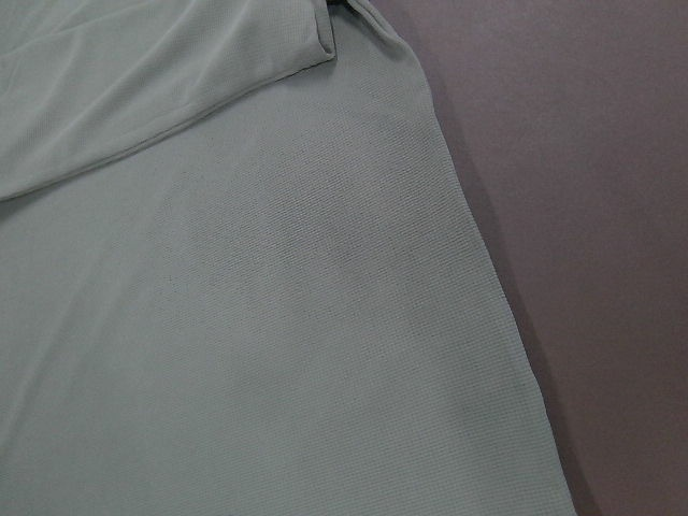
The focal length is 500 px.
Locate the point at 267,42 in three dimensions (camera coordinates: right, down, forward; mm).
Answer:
(-55, -151, 351)

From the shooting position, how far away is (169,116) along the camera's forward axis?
1.285ft

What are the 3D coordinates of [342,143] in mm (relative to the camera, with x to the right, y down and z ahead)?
(-2, -77, 337)

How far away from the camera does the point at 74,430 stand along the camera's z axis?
378mm

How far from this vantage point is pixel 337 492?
0.296 m

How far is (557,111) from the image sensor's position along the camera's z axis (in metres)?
0.290

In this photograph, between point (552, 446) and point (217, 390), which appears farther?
point (217, 390)

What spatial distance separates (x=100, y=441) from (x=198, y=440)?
0.087 metres

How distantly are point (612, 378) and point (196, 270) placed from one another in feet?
0.899

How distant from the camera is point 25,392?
0.403 m

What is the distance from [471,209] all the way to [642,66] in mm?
122

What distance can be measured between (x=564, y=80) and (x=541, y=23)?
4.2 centimetres

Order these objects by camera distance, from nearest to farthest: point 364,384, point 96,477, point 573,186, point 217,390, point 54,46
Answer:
1. point 573,186
2. point 364,384
3. point 217,390
4. point 96,477
5. point 54,46

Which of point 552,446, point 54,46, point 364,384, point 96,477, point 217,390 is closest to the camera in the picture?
point 552,446

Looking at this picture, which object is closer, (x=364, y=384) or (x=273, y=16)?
(x=364, y=384)

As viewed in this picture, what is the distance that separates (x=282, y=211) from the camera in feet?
1.134

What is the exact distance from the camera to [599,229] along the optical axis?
0.271 meters

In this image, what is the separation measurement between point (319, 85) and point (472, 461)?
0.859ft

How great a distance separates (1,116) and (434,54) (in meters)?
0.417

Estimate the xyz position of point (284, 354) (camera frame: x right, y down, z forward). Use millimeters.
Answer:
(-40, 64, 325)

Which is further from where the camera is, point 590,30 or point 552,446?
point 590,30

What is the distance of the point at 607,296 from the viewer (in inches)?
10.38

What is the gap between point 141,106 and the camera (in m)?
0.405
